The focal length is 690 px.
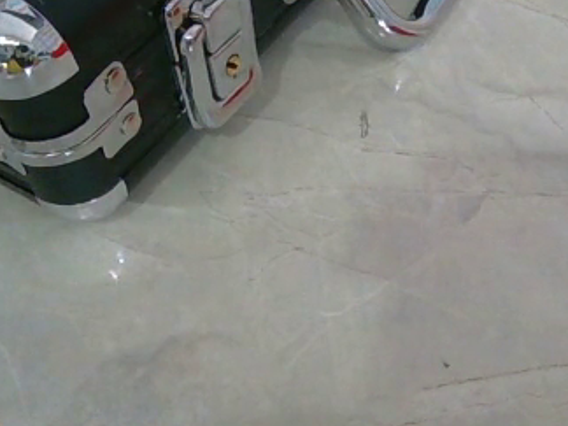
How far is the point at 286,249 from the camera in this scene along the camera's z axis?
0.176 meters

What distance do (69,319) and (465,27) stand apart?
15.2 centimetres

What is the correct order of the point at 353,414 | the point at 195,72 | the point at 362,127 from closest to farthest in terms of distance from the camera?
the point at 353,414 < the point at 195,72 < the point at 362,127

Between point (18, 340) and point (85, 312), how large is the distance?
0.016 meters

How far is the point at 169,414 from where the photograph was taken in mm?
153

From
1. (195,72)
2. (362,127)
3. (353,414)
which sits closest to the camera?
(353,414)

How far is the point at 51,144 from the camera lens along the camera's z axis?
152 mm

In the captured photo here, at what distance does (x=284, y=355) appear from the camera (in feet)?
0.522

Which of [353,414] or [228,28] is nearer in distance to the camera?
[353,414]

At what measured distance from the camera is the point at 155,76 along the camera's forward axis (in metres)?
0.167

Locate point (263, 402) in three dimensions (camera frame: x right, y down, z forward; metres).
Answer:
(-0.004, 0.041, 0.153)

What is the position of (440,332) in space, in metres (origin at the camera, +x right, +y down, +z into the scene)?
(0.037, 0.028, 0.159)

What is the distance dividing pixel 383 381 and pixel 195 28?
0.302 feet

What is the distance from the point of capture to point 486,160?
0.188 metres

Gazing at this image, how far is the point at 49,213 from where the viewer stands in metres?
0.190

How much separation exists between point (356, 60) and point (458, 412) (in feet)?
0.383

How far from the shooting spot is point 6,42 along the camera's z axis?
0.137 meters

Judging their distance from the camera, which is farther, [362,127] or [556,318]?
[362,127]

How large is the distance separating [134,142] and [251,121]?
0.146ft

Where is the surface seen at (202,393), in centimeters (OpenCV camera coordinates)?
(-1.8, 4.0, 15.5)

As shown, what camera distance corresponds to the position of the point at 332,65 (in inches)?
8.52

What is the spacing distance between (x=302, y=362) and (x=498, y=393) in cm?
4.4
